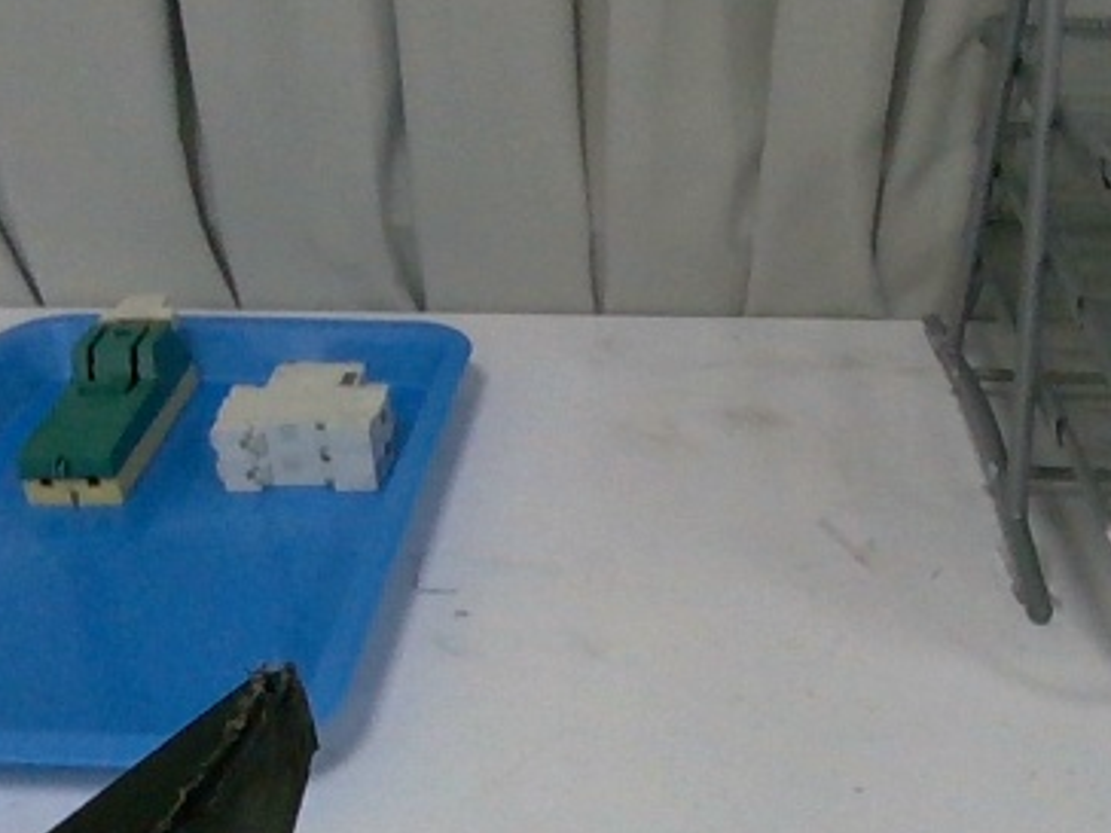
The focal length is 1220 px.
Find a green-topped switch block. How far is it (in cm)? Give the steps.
Pixel: (111, 407)
Endpoints: (65, 391), (161, 443)
Size in the image = √((161 − 65)² + (443 − 391)²) = 109 px
Real size ≈ 5.4 cm
Distance from the camera = focal length × real size ÷ size in the image = 1220 × 5.4 ÷ 109 = 60.4 cm
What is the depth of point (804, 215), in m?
0.711
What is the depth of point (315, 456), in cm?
58.3
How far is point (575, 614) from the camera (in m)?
0.519
